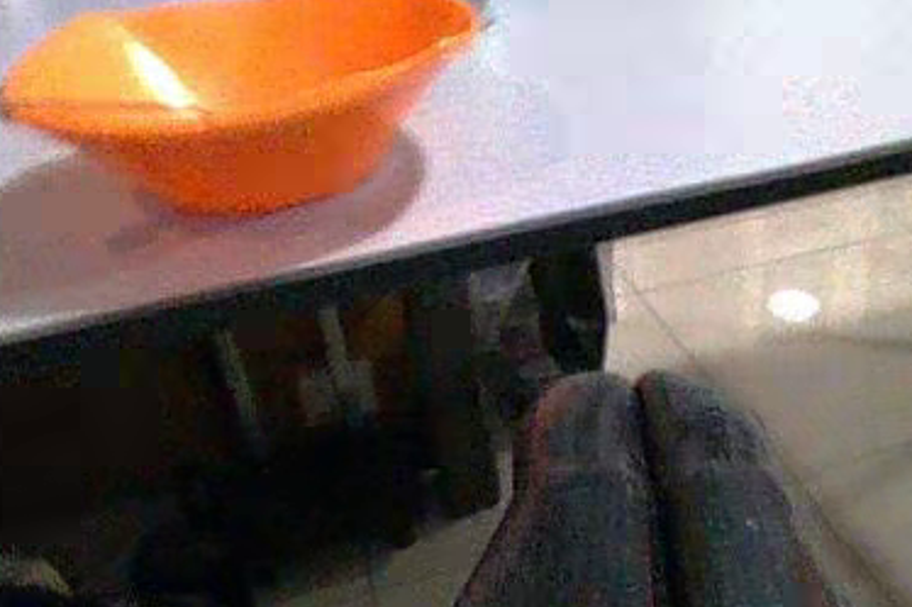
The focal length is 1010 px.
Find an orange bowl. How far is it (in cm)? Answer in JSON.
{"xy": [140, 79], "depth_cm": 42.2}
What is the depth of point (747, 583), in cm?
6.5
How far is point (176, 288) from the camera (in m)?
0.325
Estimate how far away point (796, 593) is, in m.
0.065
